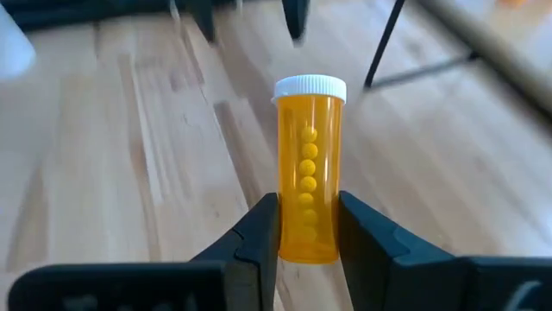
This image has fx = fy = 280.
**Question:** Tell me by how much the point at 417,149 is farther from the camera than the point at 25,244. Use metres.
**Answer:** 0.085 meters

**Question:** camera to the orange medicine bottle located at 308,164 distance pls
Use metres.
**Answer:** 0.095 meters

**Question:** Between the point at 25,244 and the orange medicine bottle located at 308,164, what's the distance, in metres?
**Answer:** 0.294 meters

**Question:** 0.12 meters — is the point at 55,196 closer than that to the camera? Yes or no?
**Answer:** no

